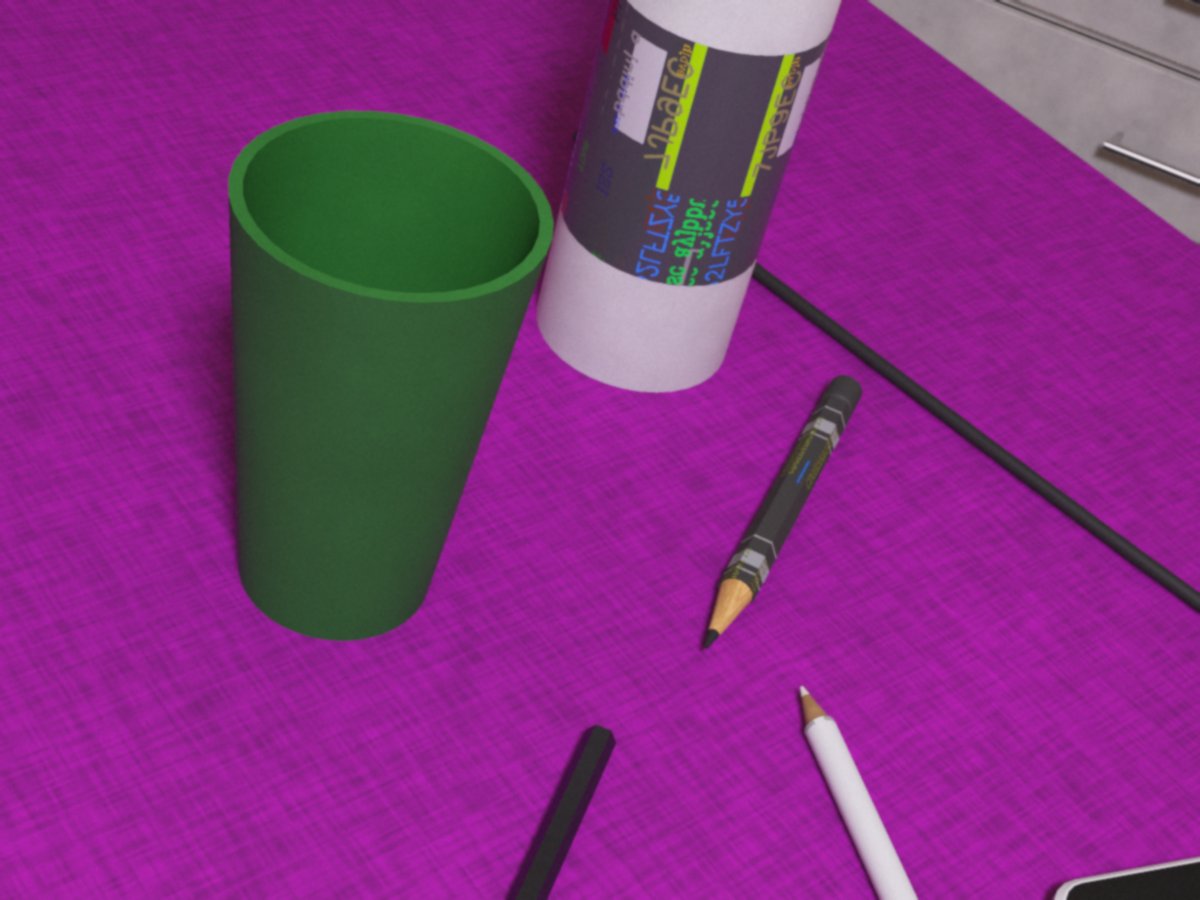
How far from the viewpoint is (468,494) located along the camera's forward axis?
0.49 meters

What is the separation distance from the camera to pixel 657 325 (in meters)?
0.52

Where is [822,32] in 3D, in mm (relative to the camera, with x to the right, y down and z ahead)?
(58, -109, 471)

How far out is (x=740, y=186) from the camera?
19.35 inches

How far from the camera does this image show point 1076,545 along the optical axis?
52.5cm

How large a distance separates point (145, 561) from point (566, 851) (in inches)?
5.10

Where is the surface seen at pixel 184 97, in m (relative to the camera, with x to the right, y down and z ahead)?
(-0.138, -0.117, 0.601)

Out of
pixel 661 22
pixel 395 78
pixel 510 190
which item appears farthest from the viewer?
pixel 395 78

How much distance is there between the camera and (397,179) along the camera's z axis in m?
0.41

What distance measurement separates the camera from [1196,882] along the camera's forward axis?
429 millimetres

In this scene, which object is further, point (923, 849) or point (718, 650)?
point (718, 650)

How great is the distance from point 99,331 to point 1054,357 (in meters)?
0.30

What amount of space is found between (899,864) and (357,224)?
0.638 ft

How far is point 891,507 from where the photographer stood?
520 millimetres

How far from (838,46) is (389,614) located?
38.0 cm

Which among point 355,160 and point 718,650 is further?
point 718,650

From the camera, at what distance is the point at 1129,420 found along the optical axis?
0.58 metres
